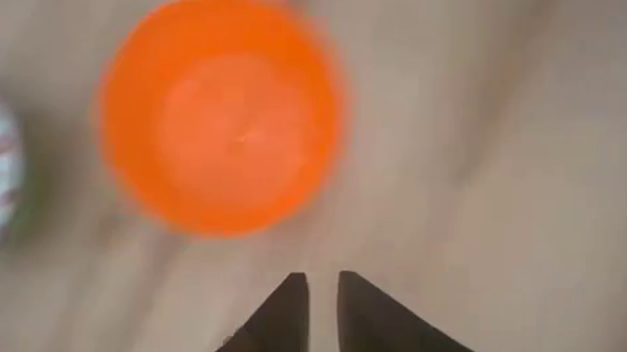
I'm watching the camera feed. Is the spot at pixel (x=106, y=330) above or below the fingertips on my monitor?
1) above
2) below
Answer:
2
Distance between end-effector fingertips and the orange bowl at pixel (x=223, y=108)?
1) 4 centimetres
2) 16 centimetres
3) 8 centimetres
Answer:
2
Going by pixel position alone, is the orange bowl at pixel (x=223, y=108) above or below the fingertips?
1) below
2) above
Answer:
2
